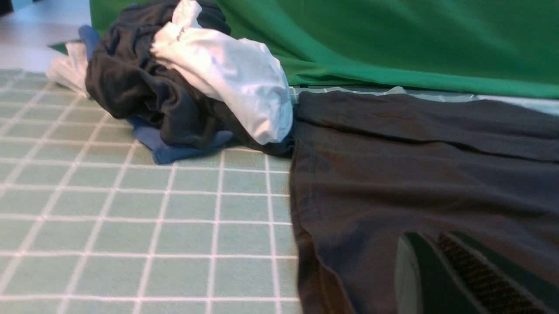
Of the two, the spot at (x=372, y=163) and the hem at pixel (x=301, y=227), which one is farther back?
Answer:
The spot at (x=372, y=163)
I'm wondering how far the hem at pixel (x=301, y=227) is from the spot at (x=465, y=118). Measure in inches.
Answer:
12.9 inches
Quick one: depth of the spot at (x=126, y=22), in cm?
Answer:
37.5 centimeters
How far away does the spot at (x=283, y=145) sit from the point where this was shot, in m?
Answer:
0.433 meters
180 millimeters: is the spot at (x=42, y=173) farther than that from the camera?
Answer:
Yes
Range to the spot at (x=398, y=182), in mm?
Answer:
400 millimeters
